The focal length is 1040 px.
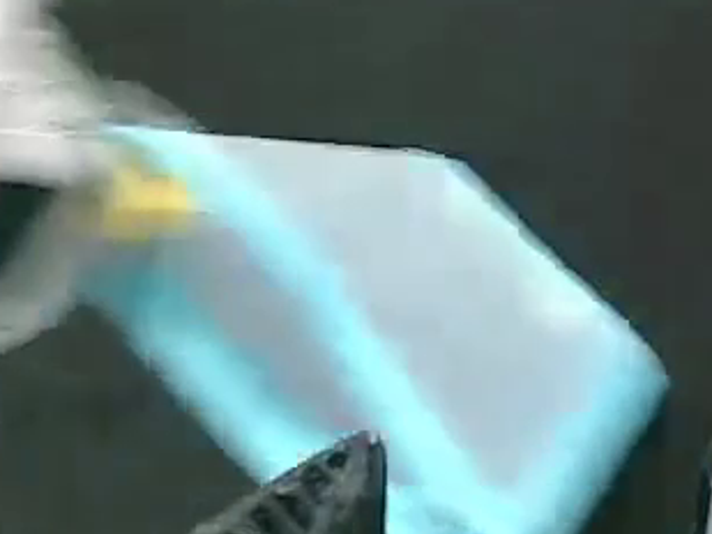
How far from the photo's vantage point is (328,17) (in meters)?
0.452

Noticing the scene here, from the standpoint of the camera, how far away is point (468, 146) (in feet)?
1.395

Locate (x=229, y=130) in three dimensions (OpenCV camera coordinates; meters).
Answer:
(-0.049, -0.054, 0.421)

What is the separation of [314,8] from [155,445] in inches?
7.96

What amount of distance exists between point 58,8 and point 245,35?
0.245 ft

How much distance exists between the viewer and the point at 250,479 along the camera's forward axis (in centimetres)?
35.5

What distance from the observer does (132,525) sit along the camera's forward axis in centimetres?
34.5

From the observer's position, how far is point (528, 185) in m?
0.418

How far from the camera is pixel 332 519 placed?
11.3cm

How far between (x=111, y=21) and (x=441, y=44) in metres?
0.135

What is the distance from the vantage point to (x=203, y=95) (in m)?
0.428

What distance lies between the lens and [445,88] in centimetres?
43.9

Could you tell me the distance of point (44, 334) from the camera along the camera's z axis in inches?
14.80

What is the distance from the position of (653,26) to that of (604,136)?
0.069m

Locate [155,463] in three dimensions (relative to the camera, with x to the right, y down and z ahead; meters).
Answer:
(-0.066, 0.066, 0.355)

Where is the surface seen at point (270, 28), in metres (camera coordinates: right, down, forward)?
(-0.035, -0.100, 0.447)
